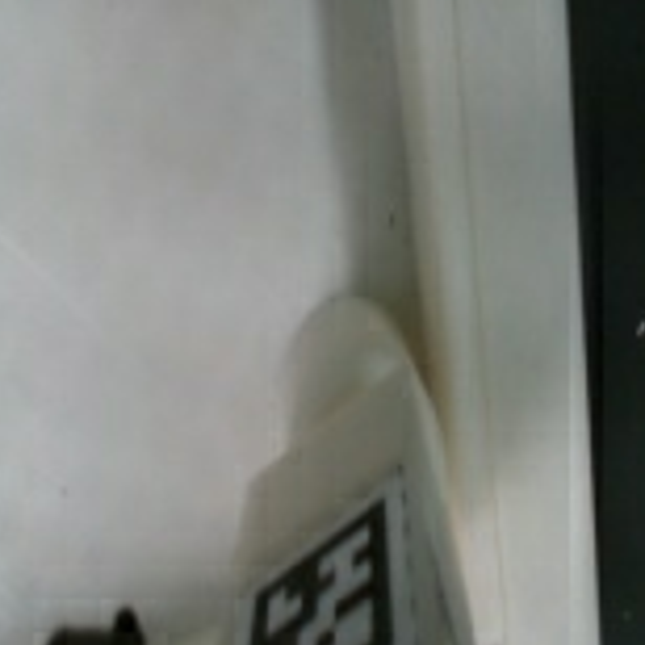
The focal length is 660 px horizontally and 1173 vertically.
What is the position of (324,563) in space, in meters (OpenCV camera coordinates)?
(0.000, 0.019, 0.091)

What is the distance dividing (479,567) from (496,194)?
0.04 metres

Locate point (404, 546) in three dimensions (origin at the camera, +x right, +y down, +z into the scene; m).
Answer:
(0.010, 0.016, 0.084)

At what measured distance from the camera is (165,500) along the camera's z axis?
0.490ft

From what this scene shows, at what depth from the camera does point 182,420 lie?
14.7cm

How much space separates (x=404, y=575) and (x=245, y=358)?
0.238ft

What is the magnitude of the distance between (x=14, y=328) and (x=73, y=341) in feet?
0.04

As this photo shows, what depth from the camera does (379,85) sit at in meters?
0.14

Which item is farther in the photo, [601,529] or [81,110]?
[601,529]

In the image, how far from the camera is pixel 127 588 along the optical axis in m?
0.15

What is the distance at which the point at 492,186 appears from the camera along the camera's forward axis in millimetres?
120

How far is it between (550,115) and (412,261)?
1.50 inches

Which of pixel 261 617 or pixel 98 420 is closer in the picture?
pixel 261 617

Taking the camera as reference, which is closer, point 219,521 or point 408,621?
point 408,621

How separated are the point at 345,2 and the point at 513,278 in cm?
4.8

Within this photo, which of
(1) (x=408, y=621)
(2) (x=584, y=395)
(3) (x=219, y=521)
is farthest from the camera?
(3) (x=219, y=521)

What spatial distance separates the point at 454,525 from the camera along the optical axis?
130 mm

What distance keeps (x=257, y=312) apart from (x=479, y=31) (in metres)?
0.06

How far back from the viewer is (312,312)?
146mm

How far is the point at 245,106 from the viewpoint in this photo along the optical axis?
0.14 m

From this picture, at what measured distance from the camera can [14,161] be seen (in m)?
0.14

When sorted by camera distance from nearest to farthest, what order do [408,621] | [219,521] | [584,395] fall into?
[408,621] < [584,395] < [219,521]

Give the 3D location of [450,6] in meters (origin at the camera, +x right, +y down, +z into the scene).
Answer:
(0.022, -0.031, 0.115)
